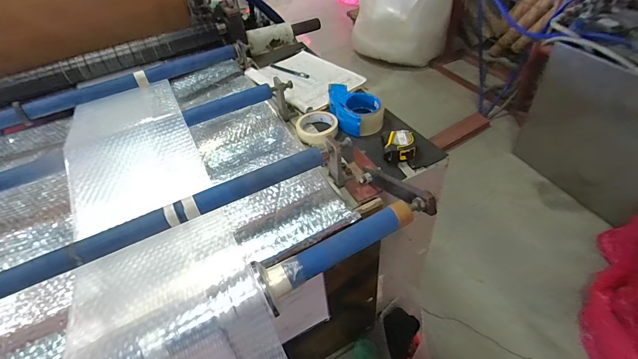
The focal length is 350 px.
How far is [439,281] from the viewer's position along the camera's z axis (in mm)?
1281

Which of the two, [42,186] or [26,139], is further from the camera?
[26,139]

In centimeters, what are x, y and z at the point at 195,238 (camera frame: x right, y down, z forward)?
(-21.1, 10.1, 59.7)

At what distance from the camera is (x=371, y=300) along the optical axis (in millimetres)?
898

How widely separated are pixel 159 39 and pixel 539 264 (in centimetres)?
169.0

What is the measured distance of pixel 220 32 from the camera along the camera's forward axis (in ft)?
3.45

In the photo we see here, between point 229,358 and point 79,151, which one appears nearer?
point 229,358

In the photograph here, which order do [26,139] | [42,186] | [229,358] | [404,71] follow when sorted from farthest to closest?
[404,71]
[26,139]
[42,186]
[229,358]

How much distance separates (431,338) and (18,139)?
4.309 feet

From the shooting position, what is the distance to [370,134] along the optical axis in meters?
0.78

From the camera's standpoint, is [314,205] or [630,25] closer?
[314,205]

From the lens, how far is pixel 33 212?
71.6cm

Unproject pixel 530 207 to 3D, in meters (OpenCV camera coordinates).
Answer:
(0.856, 0.113, 1.410)

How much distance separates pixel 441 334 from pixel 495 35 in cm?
211.2

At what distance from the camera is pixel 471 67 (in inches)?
79.29

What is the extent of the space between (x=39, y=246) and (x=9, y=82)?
54.1 centimetres

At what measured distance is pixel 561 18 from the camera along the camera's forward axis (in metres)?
1.21

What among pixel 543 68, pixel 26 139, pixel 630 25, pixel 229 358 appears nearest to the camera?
pixel 229 358

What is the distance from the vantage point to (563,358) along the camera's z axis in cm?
110.5

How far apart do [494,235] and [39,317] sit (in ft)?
5.26

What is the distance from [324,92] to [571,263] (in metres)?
1.28

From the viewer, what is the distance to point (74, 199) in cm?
60.0

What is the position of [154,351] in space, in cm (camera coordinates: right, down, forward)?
(-18.8, 19.7, 39.8)
